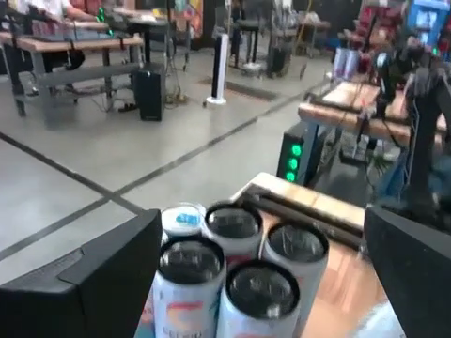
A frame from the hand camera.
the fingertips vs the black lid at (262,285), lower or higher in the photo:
Higher.
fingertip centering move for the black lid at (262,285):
1 cm to the right, then 9 cm down.
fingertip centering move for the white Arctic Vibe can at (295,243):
4 cm to the right, then 9 cm down.
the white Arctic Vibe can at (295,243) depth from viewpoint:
26 cm.
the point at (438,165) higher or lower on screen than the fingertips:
Higher.
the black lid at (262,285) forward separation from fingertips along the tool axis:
8 cm.
